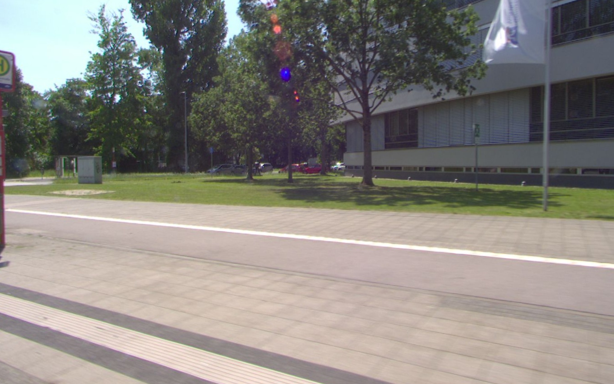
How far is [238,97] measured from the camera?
1203 inches

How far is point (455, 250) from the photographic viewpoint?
6.34 m

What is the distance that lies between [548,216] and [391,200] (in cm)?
469

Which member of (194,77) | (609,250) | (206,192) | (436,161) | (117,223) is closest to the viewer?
(609,250)

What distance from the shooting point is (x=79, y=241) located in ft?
25.2

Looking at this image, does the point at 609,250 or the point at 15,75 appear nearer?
the point at 609,250

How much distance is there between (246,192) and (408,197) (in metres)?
6.31

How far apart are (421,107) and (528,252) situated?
78.9ft

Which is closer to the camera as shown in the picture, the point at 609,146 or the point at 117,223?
the point at 117,223

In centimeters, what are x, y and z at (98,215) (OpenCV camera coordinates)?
(-521, 55, 1128)

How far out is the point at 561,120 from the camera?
67.4 ft

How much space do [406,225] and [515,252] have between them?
2607mm

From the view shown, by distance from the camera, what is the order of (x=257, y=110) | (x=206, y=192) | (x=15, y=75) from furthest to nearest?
(x=257, y=110) > (x=206, y=192) > (x=15, y=75)

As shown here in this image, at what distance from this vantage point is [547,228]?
777cm

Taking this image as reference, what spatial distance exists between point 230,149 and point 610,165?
27.1 meters

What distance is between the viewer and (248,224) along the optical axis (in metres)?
9.27

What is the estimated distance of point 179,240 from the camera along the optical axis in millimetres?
7680

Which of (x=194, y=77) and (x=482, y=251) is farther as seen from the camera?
(x=194, y=77)

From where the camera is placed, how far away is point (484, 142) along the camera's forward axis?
2431cm

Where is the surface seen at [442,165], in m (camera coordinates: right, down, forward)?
(8.37, -1.56, 27.28)

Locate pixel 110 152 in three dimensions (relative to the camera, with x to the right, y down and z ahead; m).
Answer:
(-25.49, -4.94, 57.80)

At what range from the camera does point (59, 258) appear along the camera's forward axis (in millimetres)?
6403

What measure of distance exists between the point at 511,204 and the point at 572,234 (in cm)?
456
